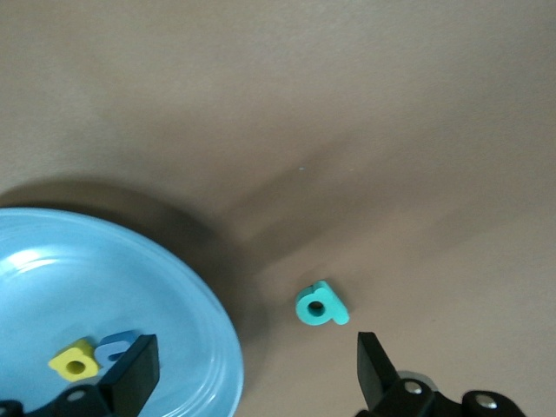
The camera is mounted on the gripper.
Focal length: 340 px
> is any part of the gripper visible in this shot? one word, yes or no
Yes
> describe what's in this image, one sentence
A black two-fingered gripper is over a beige surface, with a blue plate holding small yellow and blue pieces on the left and a small teal letter-like piece lying to the right of it.
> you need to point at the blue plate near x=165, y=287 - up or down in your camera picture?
up
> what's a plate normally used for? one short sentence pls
A plate is normally used for serving or holding food.
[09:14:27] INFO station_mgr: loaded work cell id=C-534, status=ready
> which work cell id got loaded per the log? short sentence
The loaded work cell id is C-534.
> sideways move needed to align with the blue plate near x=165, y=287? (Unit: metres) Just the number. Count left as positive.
+0.056
